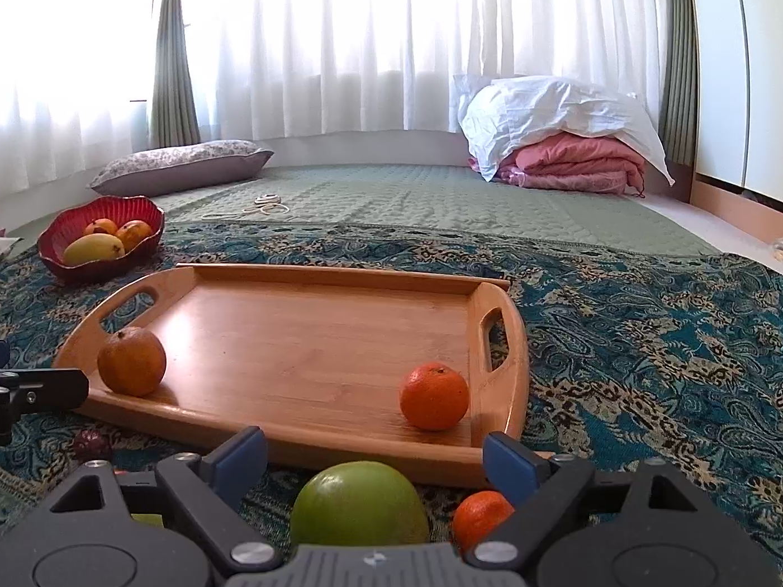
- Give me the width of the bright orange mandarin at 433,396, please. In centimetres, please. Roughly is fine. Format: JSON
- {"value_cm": 4}
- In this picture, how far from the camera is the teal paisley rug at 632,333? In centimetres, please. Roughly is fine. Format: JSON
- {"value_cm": 35}
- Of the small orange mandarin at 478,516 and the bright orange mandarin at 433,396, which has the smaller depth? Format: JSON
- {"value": "small orange mandarin"}
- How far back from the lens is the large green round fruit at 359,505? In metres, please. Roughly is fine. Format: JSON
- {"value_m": 0.15}
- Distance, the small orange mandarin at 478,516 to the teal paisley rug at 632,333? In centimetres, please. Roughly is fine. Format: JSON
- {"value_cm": 30}
